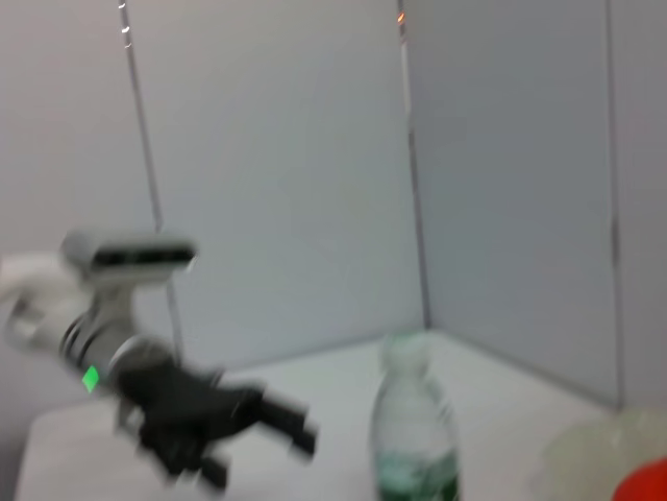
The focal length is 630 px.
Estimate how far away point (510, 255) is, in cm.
80.1
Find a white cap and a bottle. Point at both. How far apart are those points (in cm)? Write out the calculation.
White cap: at (403, 350), depth ~ 42.3 cm
Bottle: at (413, 428), depth ~ 41.7 cm
Difference across the image ~ 5.1 cm
Depth difference = 42.3 - 41.7 = 0.6 cm
Total distance = sqrt(difference across the image**2 + depth difference**2) = sqrt(5.1**2 + 0.6**2) = 5.1 cm
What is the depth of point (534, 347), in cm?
78.7
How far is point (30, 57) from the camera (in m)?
0.78
